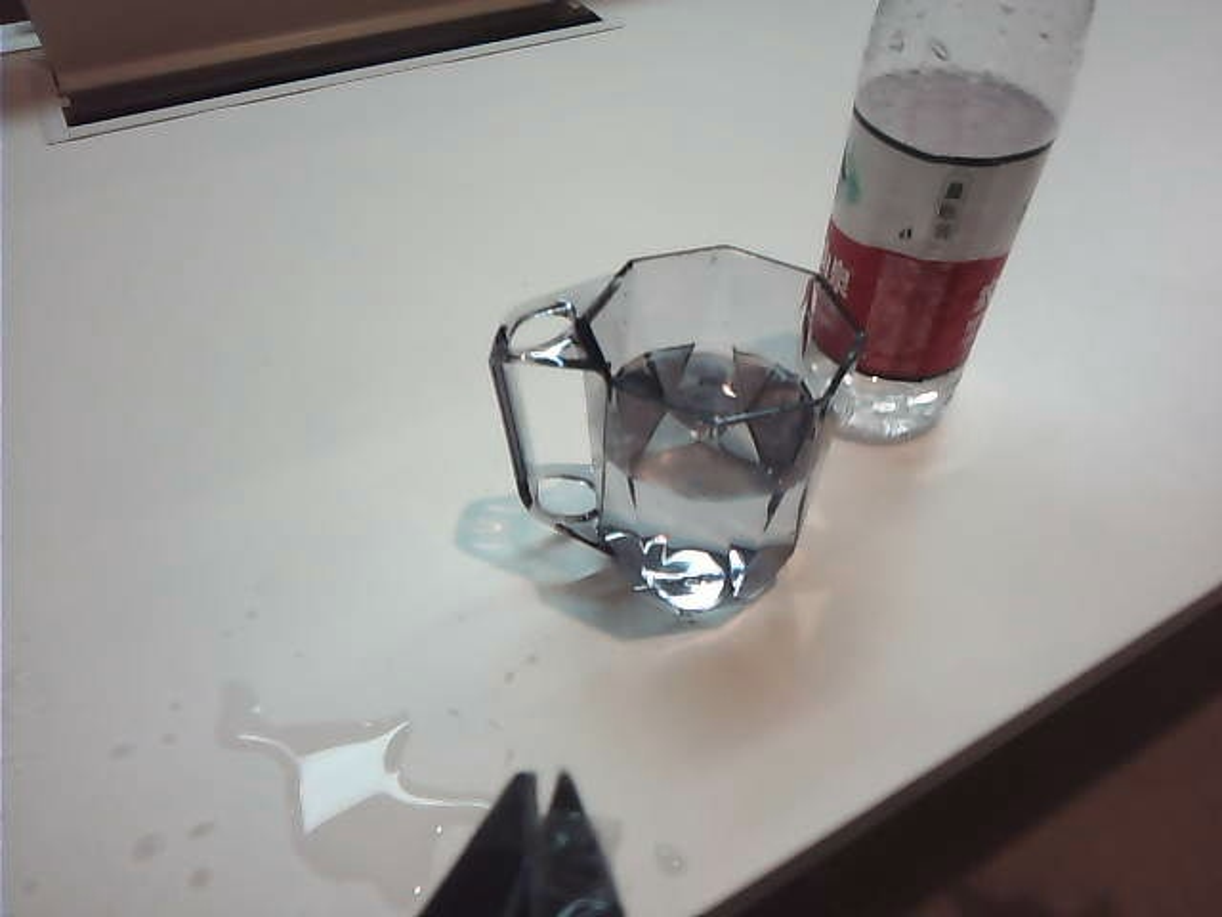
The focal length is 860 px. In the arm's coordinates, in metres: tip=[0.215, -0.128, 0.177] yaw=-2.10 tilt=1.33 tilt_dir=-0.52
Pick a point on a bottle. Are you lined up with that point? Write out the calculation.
Bottle: at (965, 85)
Going straight down, the gripper lands: below the picture
Offset right in the picture ≈ 0.108 m
Offset up in the picture ≈ 0.228 m
Picture right, in the arm's axes = (cos(yaw), sin(yaw)) = (cos(-2.10), sin(-2.10)) = (-0.505, -0.863)
Picture up, in the arm's axes = (-sin(yaw), cos(yaw)) = (0.863, -0.505)
Move = offset right * picture right + offset up * picture up = 0.108 * (-0.505, -0.863) + 0.228 * (0.863, -0.505) = (0.142, -0.208) m
New position = tip + move = (0.215, -0.128) + (0.142, -0.208) = (0.357, -0.336) m
Distance to move = sqrt(0.142^2 + (-0.208)^2) = 0.252 m
Lined up (within 0.02 m)? 0.252 >= 0.02, so no
